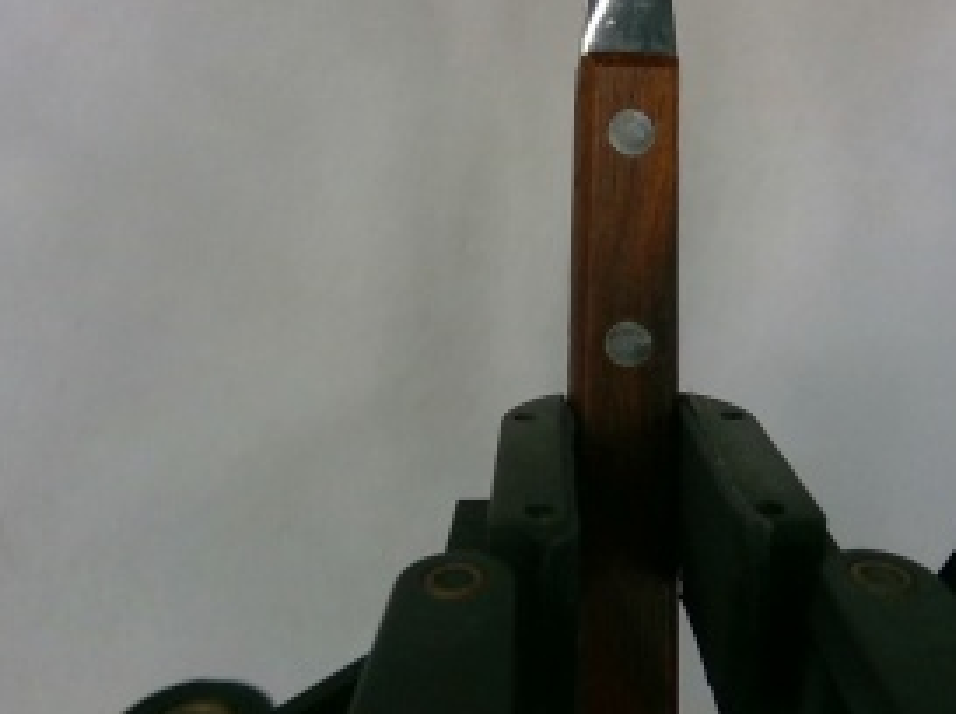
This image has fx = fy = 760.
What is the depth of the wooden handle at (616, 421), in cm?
8.4
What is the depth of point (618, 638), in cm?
8.7
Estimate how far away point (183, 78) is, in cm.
13.7
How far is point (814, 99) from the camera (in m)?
0.145
